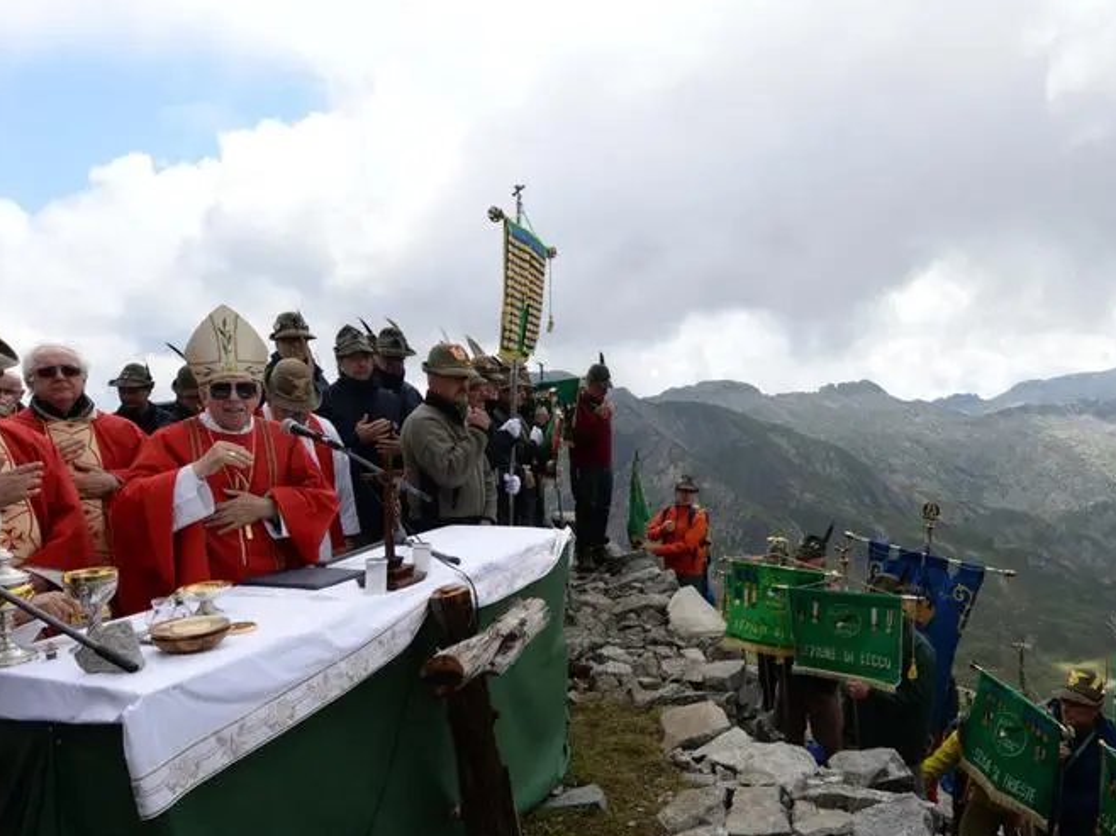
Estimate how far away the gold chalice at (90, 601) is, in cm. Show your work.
Edge pixels: (88, 567), (88, 629)
True size ≈ 27.3 cm
Apparent size = 629 - 567 = 62 px
Focal length ≈ 870 px
Depth = focal length · true size / apparent size = 870 · 27.3 / 62 = 383.1 cm
